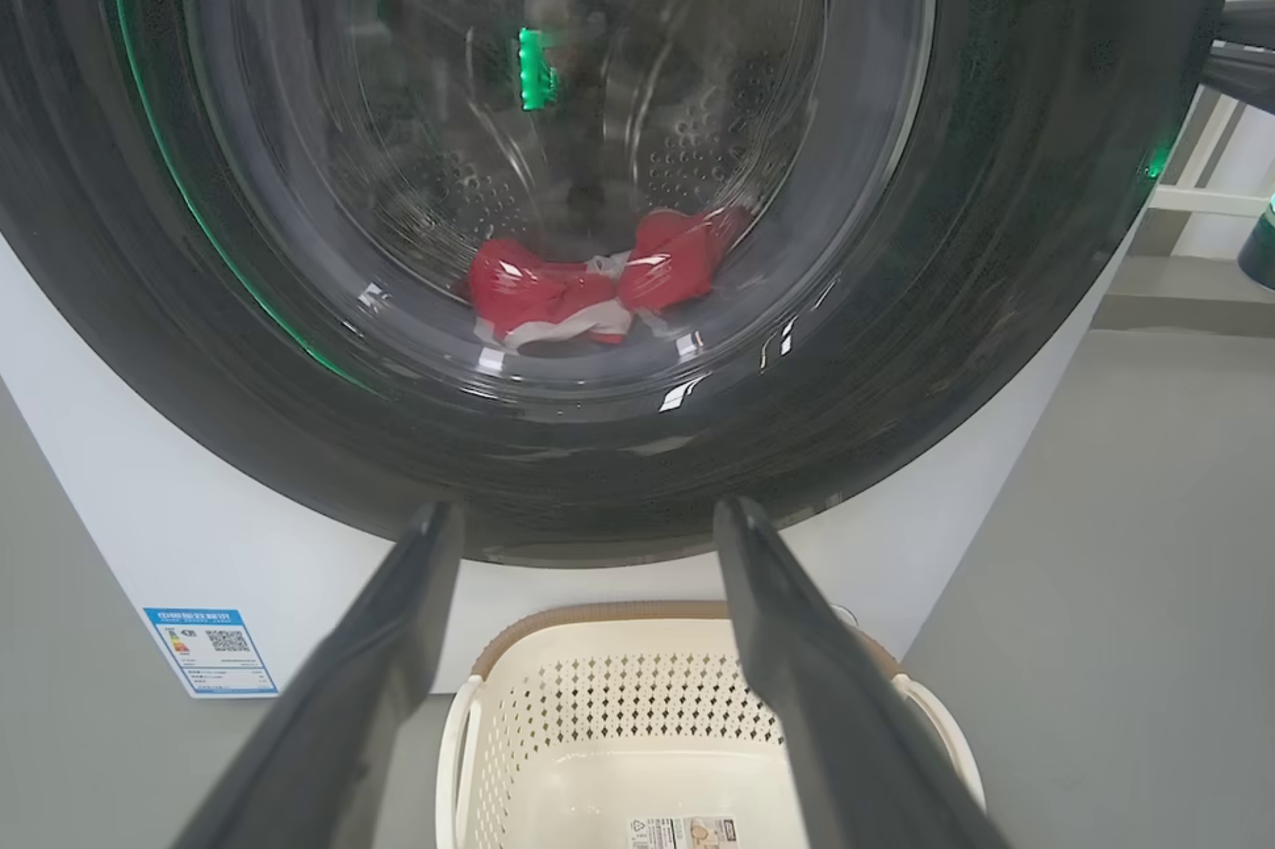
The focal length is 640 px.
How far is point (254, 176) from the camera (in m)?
0.29
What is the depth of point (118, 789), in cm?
45.6
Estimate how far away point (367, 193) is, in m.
0.34
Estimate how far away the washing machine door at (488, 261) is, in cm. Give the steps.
Actual size ~ 44.2 cm
Edge pixels: (21, 261), (1111, 261)
Size in the image = 1111 - 21 = 1090 px
Depth = focal length * actual size / size in the image = 640 * 44.2 / 1090 = 26.0 cm
